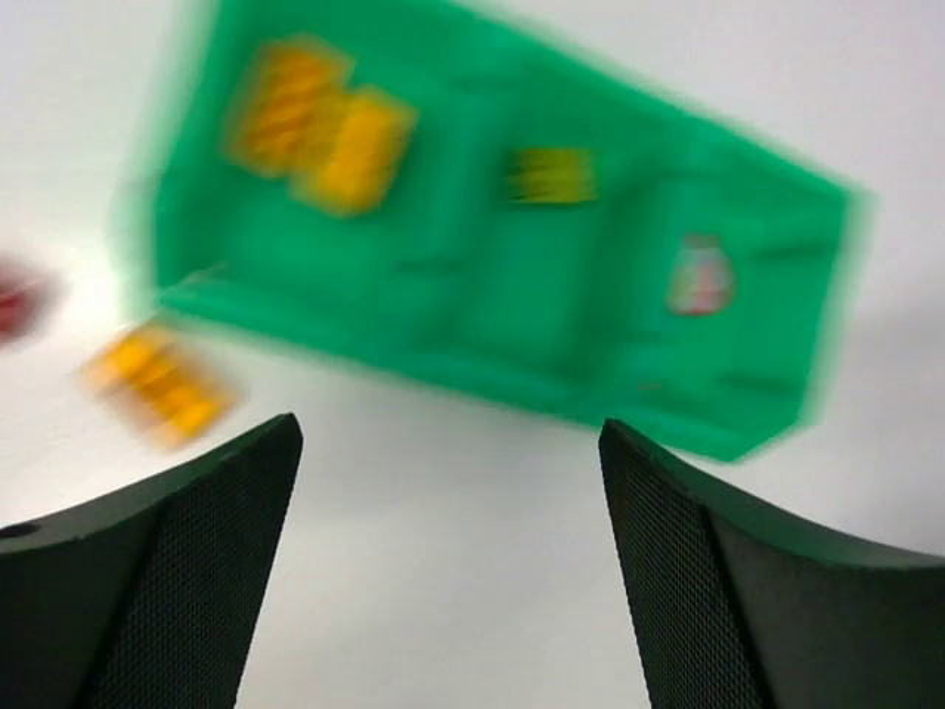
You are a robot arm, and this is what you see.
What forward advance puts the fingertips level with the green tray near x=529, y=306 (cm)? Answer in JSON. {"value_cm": 16.9}
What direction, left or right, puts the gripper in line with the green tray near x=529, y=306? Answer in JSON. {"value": "right"}
